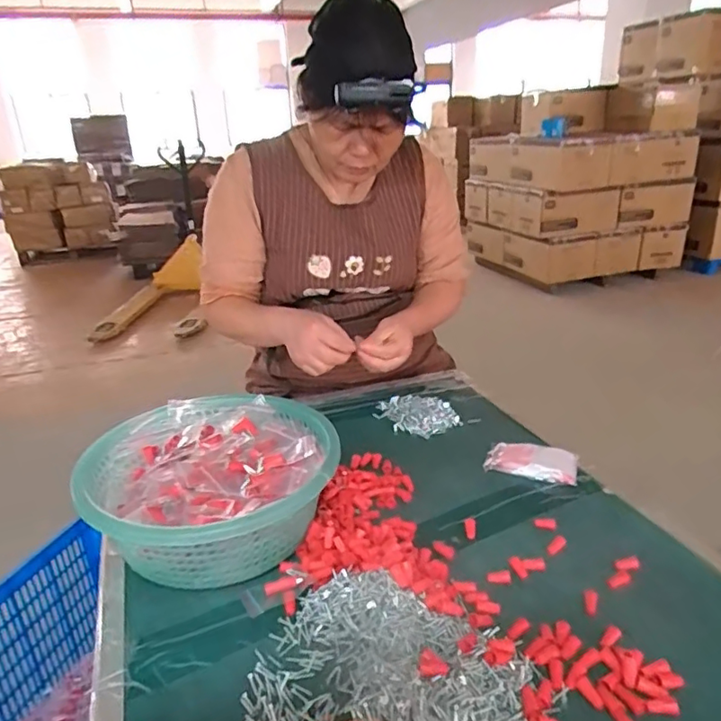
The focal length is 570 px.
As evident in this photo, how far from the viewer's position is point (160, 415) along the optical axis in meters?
0.73

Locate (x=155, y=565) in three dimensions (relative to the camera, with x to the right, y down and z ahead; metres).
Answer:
(-0.203, 0.204, 0.561)

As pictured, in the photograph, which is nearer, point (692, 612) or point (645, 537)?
point (692, 612)

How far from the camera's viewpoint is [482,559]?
0.60 meters

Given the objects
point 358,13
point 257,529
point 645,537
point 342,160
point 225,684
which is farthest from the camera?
point 342,160

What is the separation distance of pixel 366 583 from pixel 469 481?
24.8 cm

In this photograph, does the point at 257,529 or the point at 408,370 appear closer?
the point at 257,529

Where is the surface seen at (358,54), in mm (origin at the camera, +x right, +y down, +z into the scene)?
(-4, -485, 897)

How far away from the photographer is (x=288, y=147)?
100.7 cm

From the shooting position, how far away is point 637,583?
1.825 feet

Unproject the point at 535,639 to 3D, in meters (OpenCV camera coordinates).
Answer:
(0.153, 0.244, 0.496)

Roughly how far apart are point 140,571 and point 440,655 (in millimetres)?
315

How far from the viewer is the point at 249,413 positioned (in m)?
0.73

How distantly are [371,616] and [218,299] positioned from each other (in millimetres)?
692

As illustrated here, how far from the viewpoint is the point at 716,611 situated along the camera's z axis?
1.705ft

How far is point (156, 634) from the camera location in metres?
0.53

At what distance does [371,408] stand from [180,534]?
47.5cm

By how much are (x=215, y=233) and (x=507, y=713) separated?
2.893ft

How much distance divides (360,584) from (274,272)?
661mm

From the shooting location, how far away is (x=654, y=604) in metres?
0.53

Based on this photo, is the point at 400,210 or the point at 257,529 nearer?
the point at 257,529

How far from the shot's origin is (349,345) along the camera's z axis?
91.5cm

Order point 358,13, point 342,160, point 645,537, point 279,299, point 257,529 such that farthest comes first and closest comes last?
point 279,299, point 342,160, point 358,13, point 645,537, point 257,529
